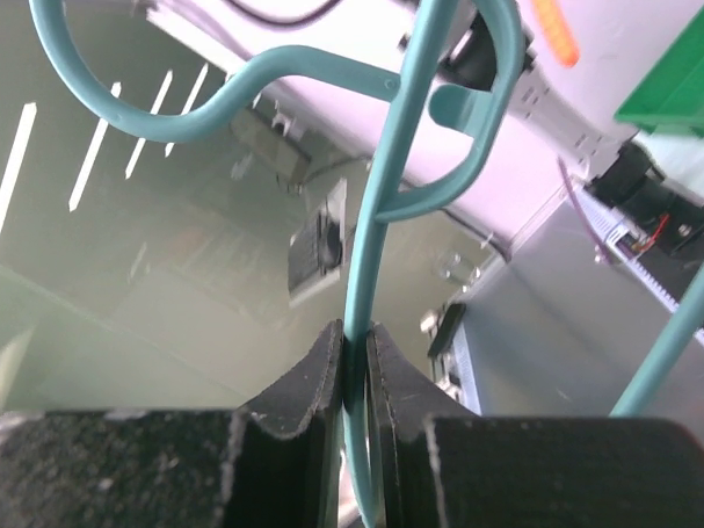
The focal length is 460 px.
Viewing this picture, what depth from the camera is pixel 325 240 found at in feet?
2.881

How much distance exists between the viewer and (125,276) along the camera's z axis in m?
1.339

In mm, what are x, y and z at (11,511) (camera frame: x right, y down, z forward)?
(-23, 17, 31)

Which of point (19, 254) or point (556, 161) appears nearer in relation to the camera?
point (556, 161)

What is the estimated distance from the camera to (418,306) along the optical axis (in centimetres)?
118.4

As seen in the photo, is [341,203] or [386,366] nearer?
[386,366]

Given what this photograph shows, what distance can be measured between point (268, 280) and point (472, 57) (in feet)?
2.889

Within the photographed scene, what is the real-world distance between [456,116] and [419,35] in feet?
0.076

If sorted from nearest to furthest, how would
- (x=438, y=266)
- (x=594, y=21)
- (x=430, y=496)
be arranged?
(x=430, y=496), (x=594, y=21), (x=438, y=266)

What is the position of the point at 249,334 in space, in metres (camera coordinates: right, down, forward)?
(-0.308, 0.214, 1.370)

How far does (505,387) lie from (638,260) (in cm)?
28.9

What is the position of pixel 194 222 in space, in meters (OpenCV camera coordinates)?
(-0.421, -0.111, 1.215)

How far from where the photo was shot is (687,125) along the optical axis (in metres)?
0.664

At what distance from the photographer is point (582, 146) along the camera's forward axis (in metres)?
0.594

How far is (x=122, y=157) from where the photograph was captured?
3.780 feet

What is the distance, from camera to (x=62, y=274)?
4.445 ft

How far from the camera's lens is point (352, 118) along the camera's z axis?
96.3cm

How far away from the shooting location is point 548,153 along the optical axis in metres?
0.949

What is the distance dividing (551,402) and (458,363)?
298mm

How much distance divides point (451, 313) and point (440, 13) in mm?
1024

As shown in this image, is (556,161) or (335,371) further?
(556,161)

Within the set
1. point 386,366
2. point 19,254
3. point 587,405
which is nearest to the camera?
point 386,366

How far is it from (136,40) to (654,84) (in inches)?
40.24
